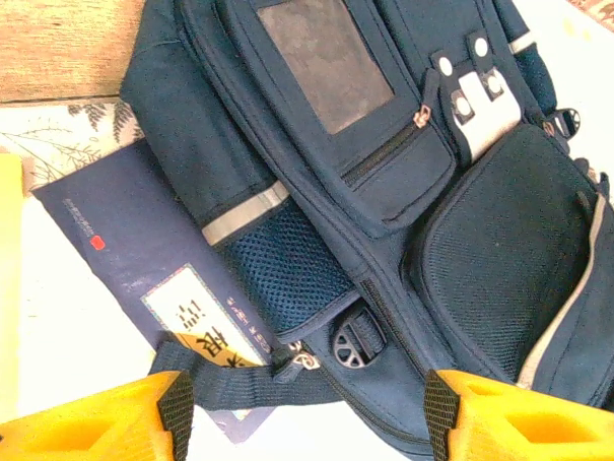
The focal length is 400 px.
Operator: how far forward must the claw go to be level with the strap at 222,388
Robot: About 4.0 inches
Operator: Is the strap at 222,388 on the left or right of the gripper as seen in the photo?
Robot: Left
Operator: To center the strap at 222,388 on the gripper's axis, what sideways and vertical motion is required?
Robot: 1.9 inches to the left, 4.1 inches down
